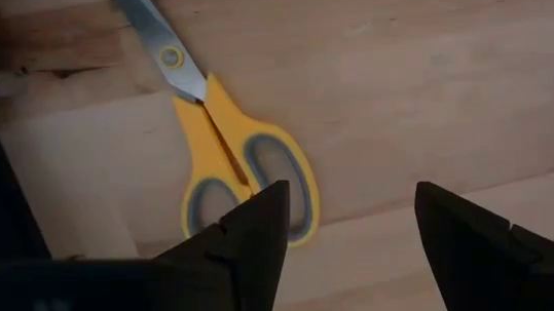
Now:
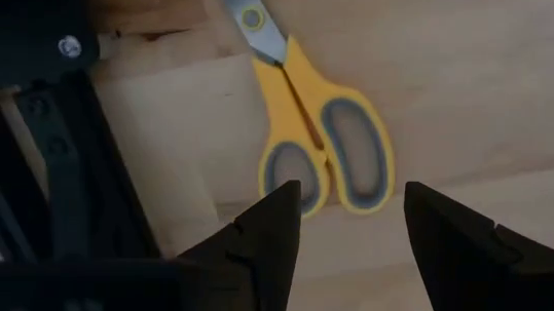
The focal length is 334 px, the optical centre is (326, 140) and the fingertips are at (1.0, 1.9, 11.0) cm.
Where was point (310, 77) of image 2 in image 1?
[232, 114]
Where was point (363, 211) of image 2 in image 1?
[291, 244]
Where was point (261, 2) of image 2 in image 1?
[180, 42]
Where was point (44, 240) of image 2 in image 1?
out of view
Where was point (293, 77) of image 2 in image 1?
[214, 114]
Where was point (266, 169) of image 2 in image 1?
[190, 206]
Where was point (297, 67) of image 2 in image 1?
[218, 104]
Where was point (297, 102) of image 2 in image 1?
[219, 138]
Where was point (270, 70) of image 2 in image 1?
[191, 107]
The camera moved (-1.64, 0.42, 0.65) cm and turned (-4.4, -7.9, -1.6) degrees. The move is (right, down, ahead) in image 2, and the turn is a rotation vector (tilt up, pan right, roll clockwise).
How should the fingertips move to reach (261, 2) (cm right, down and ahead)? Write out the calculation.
Match in image 1: (180, 42)
Lens distortion: small
With the camera's turn undone = (180, 42) rotated by (4.4, 7.9, 1.6) degrees = (232, 16)
Parallax in x = 232 - 261 = -29 px
Pixels from centre = 232 - 326 = -94 px
Depth = (focal length * move right - pixels from centre * move ahead) / parallax = (334 * (-1.64) - (-94) * 0.65) / (-29) = (-547.76 - (-61.1)) / (-29) = -486.66 / (-29) = 16.8 cm
Right of the camera = (x - centre x) * depth / focal length = (261 - 326) * 16.8 / 334 = -3.3 cm
Down from the camera = (y - centre y) * depth / focal length = (2 - 140) * 16.8 / 334 = -6.9 cm
From the fingertips = (right, down, depth) - fingertips = (-3.3, -6.9, 16.8) - (1.0, 1.9, 11.0) = (-4.3, -8.8, 5.8) cm
Between the fingers? no
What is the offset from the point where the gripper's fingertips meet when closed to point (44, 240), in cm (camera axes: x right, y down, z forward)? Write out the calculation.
Match in image 1: out of view, so can't triangulate
Depth: about 18.1 cm
Right of the camera: about -15.5 cm
Down from the camera: about 5.5 cm
From the fingertips = (right, down, depth) - fingertips = (-15.5, 5.5, 18.1) - (1.0, 1.9, 11.0) = (-16.5, 3.6, 7.1) cm
Between the fingers? no
